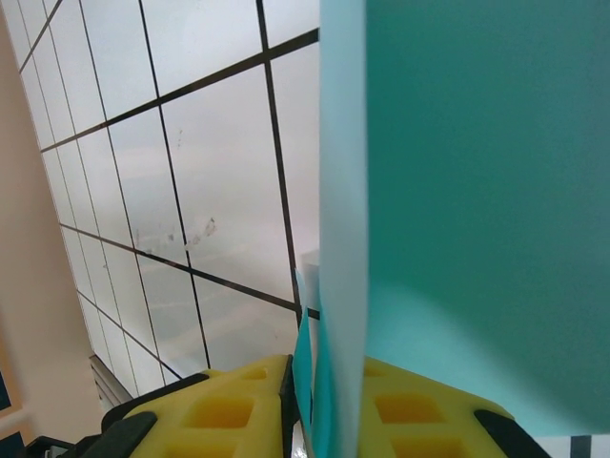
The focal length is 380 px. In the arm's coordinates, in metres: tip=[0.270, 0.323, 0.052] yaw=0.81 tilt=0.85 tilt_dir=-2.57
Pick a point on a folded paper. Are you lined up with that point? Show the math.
Folded paper: at (457, 191)
Spot straight below the gripper: (398, 321)
Gap right in the image ≈ 0.014 m
Gap up in the image ≈ 0.042 m
Image right, in the arm's axes = (cos(yaw), sin(yaw)) = (cos(0.81), sin(0.81)) = (0.689, 0.724)
Image up, in the arm's axes = (-sin(yaw), cos(yaw)) = (-0.724, 0.689)
Move = gap right * image right + gap up * image up = 0.014 * (0.689, 0.724) + 0.042 * (-0.724, 0.689) = (-0.021, 0.039) m
Goal = tip + move = (0.270, 0.323) + (-0.021, 0.039) = (0.249, 0.362) m
Distance to move = sqrt((-0.021)^2 + 0.039^2) = 0.044 m
Lined up (within 0.02 m)? 0.044 >= 0.02, so no
